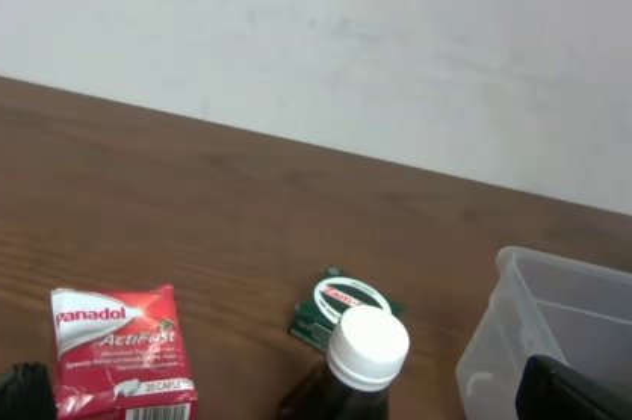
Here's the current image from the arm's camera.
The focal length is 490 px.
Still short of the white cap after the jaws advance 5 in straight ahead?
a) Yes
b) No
b
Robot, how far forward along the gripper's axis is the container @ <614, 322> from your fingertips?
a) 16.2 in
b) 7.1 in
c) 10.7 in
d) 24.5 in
b
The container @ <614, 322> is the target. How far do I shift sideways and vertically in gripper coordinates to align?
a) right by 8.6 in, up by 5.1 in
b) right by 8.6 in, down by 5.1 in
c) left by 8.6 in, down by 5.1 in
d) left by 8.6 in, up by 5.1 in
b
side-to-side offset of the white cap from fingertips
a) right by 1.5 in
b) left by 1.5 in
a
